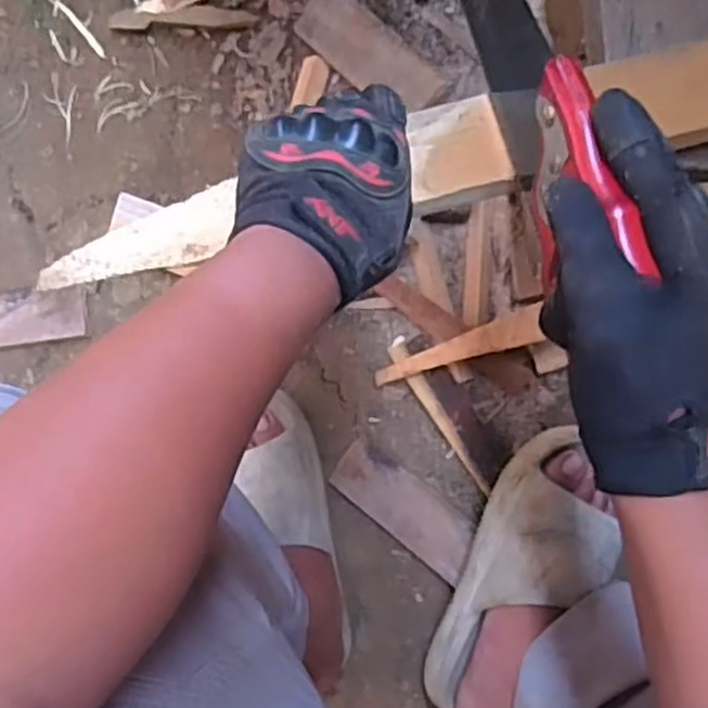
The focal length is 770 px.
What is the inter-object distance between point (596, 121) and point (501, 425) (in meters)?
0.419

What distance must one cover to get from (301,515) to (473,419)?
0.613 feet

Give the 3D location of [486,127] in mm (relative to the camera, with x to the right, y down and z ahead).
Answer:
(81, -137, 487)

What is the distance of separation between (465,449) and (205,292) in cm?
44.2

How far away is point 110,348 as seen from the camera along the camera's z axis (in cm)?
29.7

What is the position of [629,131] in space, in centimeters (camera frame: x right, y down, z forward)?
(12.4, -9.9, 35.8)

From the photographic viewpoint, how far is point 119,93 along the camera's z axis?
843mm

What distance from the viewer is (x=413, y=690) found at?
2.434ft

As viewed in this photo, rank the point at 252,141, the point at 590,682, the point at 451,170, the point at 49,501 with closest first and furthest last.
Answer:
the point at 49,501 < the point at 252,141 < the point at 451,170 < the point at 590,682

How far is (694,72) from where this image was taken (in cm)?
51.4

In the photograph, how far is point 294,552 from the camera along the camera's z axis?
2.235 ft

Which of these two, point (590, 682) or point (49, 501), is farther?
point (590, 682)

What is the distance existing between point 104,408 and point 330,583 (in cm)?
48.1

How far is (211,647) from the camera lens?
35.1 cm

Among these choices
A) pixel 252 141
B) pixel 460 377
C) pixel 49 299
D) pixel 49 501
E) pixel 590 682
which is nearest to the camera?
pixel 49 501

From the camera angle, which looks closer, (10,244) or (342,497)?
(342,497)

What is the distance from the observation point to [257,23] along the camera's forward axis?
0.814 metres

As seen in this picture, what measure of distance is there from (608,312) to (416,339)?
0.427m

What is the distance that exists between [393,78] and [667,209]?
0.446m

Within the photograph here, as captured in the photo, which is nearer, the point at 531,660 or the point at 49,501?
the point at 49,501

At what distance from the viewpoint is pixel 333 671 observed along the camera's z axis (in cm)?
71.2

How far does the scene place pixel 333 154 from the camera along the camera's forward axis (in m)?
0.415

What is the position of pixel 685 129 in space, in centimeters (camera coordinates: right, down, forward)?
(21.0, -14.0, 50.4)
